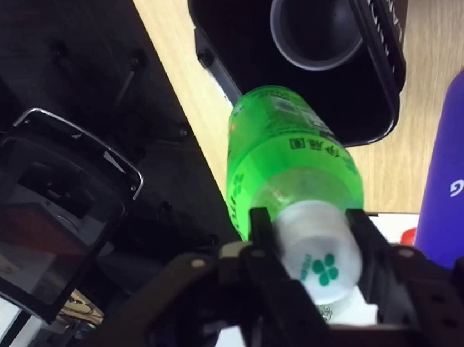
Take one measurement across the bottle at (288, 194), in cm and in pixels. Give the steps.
True size ≈ 6.3 cm
Edges: (226, 194), (362, 196)
Size in pixels = √((362 − 226)² + (196 − 194)²) = 136 px
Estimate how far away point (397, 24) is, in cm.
37.0
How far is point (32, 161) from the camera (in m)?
1.592
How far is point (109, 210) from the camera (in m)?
1.679
